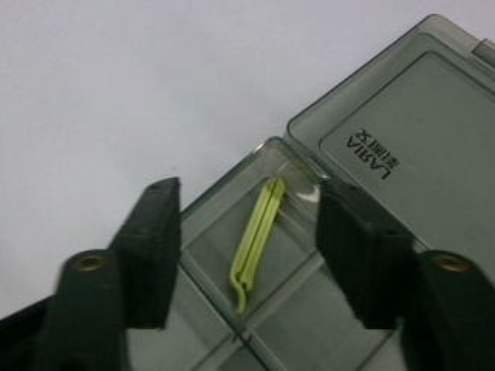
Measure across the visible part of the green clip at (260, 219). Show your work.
Actual size ~ 6.1 cm
Edges: (236, 295), (274, 177)
Size in the image = sqrt((274 - 236)**2 + (295 - 177)**2) = 124 px
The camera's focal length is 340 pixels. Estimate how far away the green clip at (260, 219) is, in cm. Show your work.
Distance = focal length * actual size / size in the image = 340 * 6.1 / 124 = 16.7 cm
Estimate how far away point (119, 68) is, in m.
0.206
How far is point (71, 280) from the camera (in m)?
0.062
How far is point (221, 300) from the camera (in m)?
0.159
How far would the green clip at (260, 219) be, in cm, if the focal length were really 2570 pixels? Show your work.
Distance = focal length * actual size / size in the image = 2570 * 6.1 / 124 = 126.4 cm
